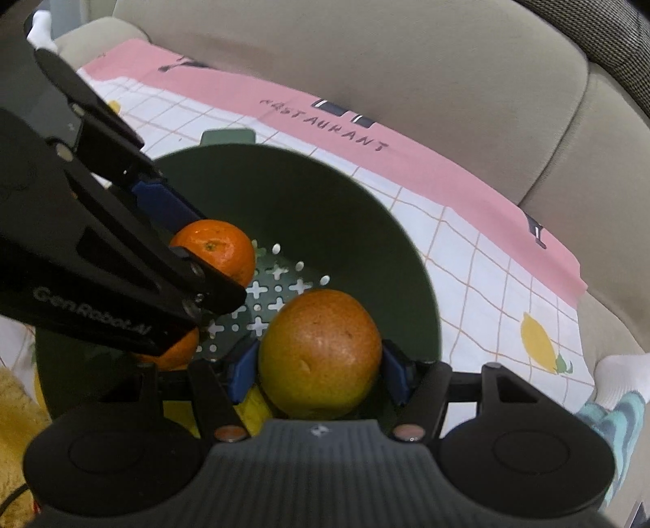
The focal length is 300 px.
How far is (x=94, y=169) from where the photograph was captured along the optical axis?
10.1 cm

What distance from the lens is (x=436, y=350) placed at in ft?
0.43

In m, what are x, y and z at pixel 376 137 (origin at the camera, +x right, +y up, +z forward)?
(0.066, 0.160, 0.330)

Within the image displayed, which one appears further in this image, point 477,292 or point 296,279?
point 477,292

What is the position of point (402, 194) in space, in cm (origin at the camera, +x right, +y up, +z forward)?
(8.1, 7.8, 28.7)

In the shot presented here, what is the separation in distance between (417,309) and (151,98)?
398 millimetres

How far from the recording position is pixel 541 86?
10.05 inches

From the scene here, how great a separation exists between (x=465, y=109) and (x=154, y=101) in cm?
39.7

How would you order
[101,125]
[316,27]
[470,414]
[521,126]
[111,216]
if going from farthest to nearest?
[316,27] → [521,126] → [470,414] → [101,125] → [111,216]

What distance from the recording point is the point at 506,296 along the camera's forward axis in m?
0.26

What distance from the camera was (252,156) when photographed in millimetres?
164

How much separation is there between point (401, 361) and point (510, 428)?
5.8cm

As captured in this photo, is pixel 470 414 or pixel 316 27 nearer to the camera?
pixel 470 414

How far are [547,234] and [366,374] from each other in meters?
0.35

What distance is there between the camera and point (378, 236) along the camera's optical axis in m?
0.17

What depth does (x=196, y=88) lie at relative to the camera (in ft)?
1.09

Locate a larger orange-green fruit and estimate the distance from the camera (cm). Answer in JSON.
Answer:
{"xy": [321, 353], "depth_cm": 11.1}

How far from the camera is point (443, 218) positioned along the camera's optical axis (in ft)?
0.91
